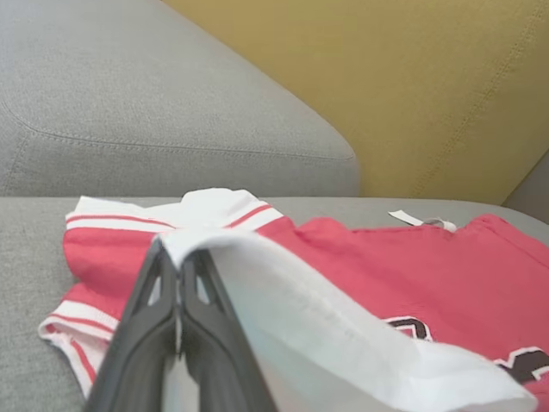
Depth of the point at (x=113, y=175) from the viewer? Roughly 16.8 in.
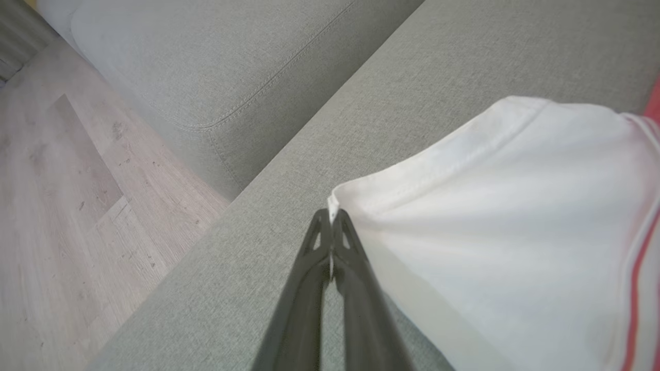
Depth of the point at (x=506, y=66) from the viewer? Roughly 7.4 in.
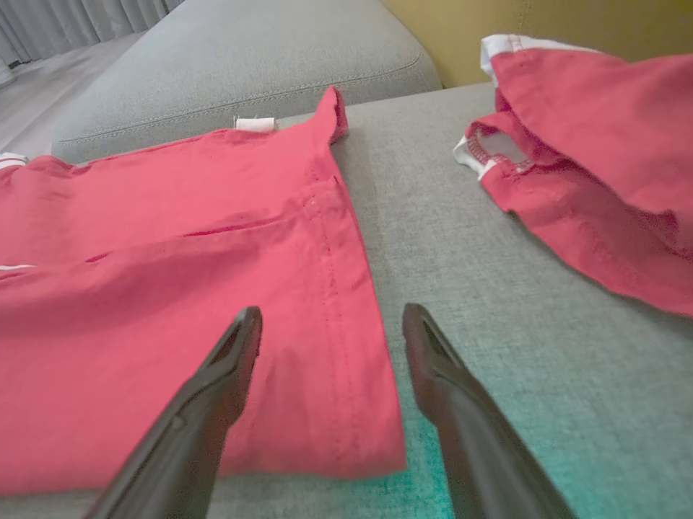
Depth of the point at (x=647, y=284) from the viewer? Roughly 4.7 in.
